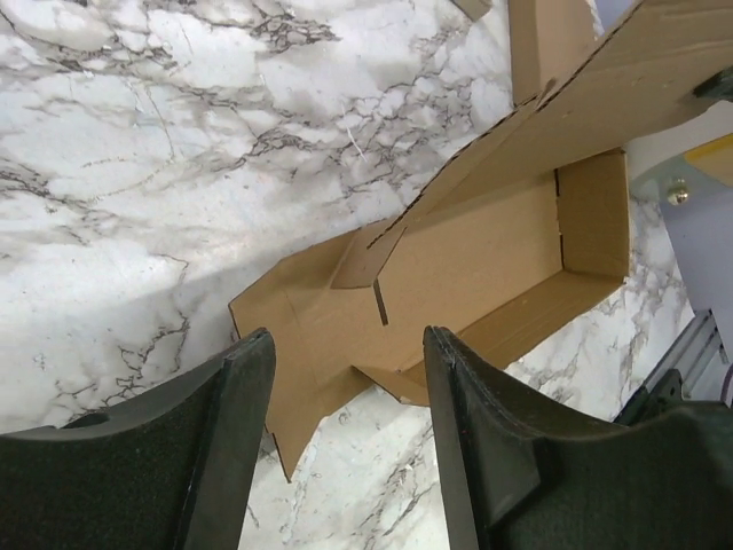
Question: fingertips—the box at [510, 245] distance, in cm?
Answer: 21.8 cm

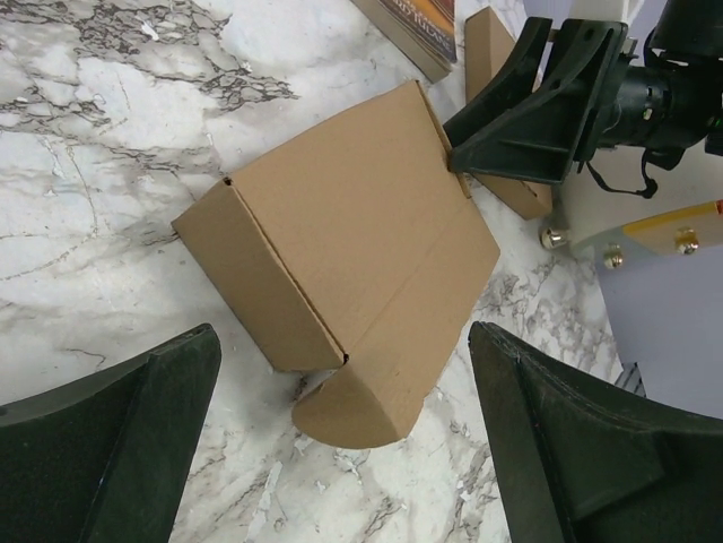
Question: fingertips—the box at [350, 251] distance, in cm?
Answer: 7.0 cm

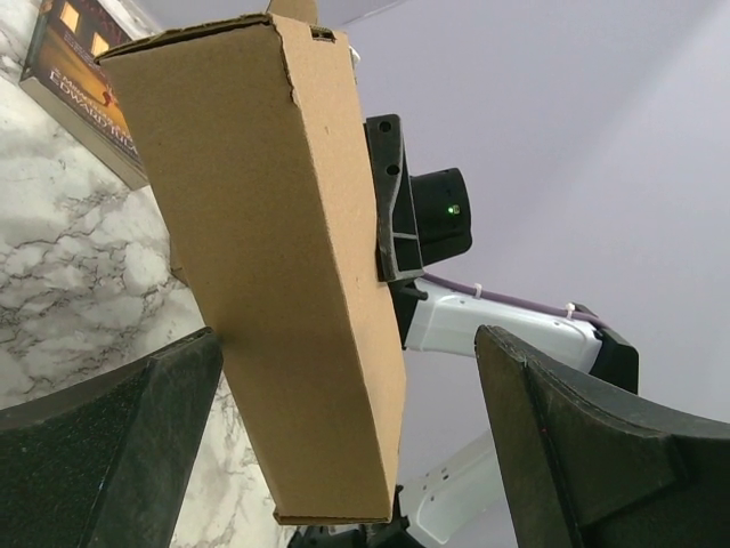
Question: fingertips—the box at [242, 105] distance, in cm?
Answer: 7.6 cm

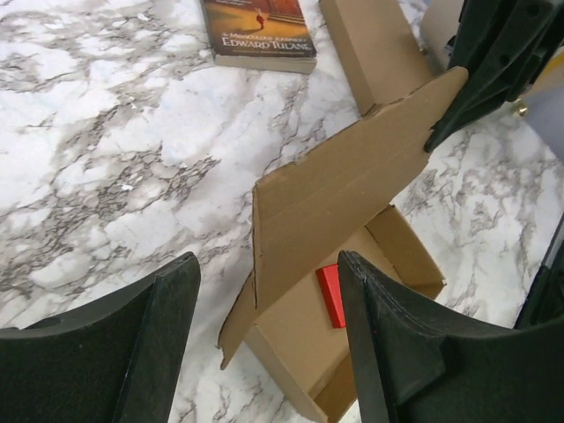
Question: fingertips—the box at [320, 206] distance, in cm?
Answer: 6.4 cm

